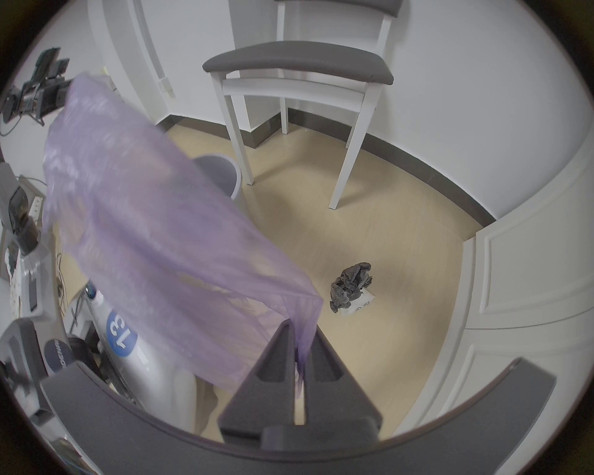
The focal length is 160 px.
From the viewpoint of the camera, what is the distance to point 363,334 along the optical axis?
0.414 meters

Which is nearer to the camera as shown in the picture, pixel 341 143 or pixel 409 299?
pixel 409 299

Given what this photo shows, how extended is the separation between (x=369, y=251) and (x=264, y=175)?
49.7 cm

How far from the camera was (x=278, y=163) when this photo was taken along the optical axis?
651 millimetres

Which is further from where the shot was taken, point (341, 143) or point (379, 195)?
point (341, 143)

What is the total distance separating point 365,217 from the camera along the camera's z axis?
555 mm

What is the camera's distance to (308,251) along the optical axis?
50.7cm

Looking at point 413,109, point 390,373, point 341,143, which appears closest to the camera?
point 390,373

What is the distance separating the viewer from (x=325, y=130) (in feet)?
2.351

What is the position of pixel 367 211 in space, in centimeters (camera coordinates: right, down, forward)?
(26.1, -10.1, 56.5)

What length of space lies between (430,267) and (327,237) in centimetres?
41.4

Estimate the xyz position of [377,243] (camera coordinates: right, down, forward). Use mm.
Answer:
(278, 19, 518)

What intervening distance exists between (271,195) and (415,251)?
1.904 feet

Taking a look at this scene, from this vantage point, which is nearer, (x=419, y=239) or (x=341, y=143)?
(x=419, y=239)

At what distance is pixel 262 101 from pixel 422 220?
0.840m

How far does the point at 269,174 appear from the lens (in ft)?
2.058

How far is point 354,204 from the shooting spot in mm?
575

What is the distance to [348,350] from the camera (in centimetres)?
39.8

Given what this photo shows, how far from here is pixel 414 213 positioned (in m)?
0.567

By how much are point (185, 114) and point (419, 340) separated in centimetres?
157.0

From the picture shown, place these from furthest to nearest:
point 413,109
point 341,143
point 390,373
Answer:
point 341,143, point 413,109, point 390,373

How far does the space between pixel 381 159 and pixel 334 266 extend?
586 millimetres

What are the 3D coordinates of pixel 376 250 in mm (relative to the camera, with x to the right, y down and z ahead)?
(269, 44, 508)
